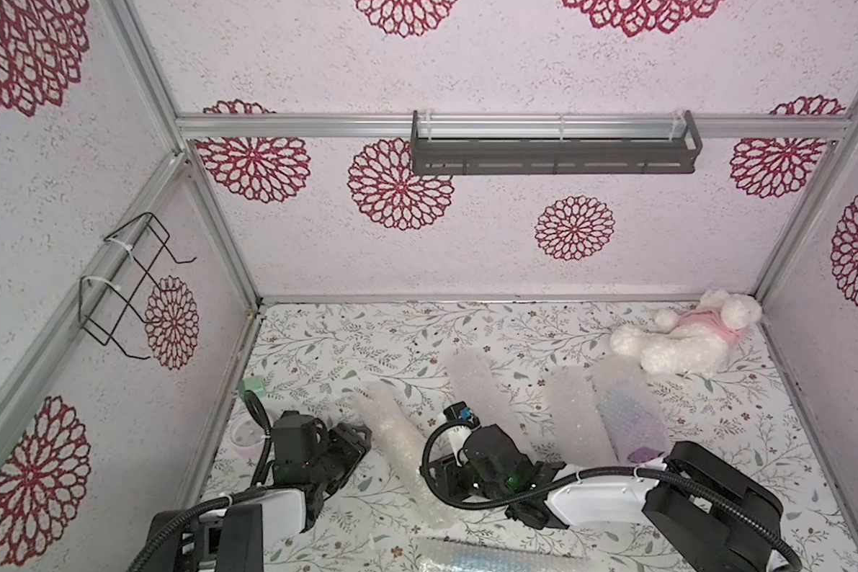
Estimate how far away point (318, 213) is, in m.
1.101
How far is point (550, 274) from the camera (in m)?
1.238
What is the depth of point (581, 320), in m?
1.199
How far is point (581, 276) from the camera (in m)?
1.255
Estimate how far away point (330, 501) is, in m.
0.933
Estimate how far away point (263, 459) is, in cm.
73.8
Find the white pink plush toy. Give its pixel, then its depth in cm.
(687, 343), 101.0 cm
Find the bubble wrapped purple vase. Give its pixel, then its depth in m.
(633, 417), 0.930 m
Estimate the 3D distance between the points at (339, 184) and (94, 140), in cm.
39.5
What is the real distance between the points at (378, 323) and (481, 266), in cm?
26.5
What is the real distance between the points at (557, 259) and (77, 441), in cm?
93.2
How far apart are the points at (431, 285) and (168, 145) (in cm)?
57.3
